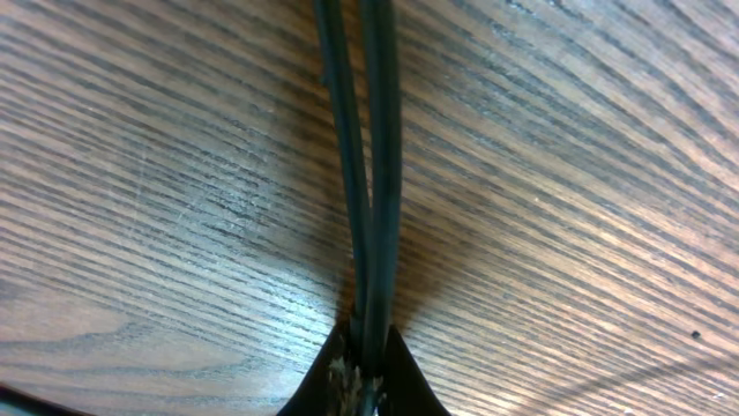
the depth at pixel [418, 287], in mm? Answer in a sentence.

The distance from the camera to pixel [418, 287] is 85 millimetres.

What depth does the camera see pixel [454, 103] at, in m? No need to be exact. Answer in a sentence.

Pixel [454, 103] sits 0.07 metres from the camera.

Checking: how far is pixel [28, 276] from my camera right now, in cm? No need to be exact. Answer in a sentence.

Relative to the camera, pixel [28, 276] sits at a depth of 9 centimetres.

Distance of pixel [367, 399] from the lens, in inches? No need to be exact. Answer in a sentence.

Pixel [367, 399] has a depth from the camera of 3 inches.

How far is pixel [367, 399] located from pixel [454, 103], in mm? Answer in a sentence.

The distance of pixel [367, 399] from pixel [454, 103] is about 65 millimetres.

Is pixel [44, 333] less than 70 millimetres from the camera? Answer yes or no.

No

